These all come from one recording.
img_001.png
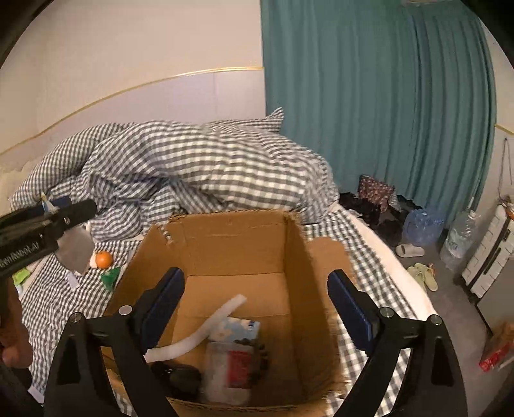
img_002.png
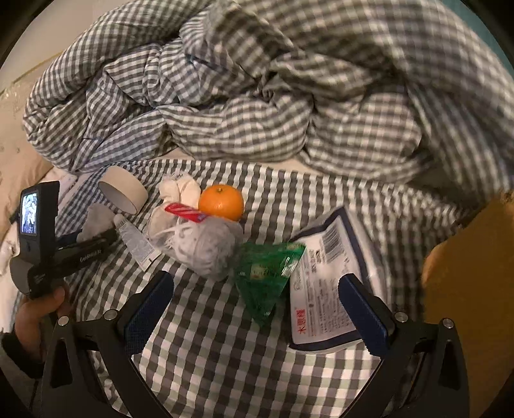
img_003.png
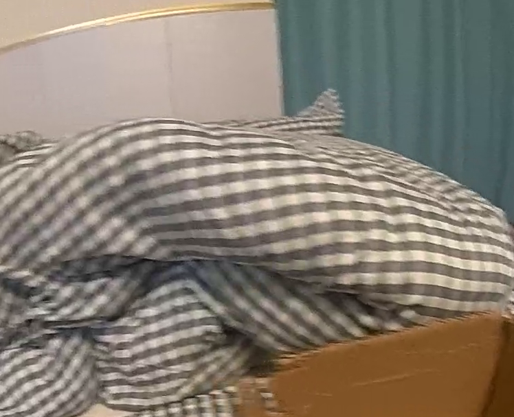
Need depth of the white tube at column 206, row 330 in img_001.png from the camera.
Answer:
That's 27.2 centimeters.
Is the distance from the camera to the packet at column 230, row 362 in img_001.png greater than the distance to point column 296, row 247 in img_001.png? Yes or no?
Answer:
No
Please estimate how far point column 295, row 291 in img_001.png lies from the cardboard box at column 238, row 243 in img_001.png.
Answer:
Roughly 13.5 centimeters.
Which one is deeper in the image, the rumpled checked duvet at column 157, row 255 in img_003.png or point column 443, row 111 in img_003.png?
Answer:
Point column 443, row 111 in img_003.png, by depth.
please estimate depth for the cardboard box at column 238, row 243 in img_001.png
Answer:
Approximately 36.1 centimeters.
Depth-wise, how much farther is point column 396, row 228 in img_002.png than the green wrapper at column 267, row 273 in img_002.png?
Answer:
Point column 396, row 228 in img_002.png is 4.9 centimeters farther back.
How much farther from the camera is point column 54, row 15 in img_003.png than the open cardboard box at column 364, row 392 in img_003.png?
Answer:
That's about 76.3 centimeters.
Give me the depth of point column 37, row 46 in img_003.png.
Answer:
About 109.3 centimeters from the camera.
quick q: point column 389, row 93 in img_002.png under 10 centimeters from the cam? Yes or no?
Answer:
No
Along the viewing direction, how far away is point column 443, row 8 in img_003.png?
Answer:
Roughly 147.7 centimeters.
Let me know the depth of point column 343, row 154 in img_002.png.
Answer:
26.3 centimeters.
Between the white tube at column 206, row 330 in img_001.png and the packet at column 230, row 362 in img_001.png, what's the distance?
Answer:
I'd say 10.0 centimeters.
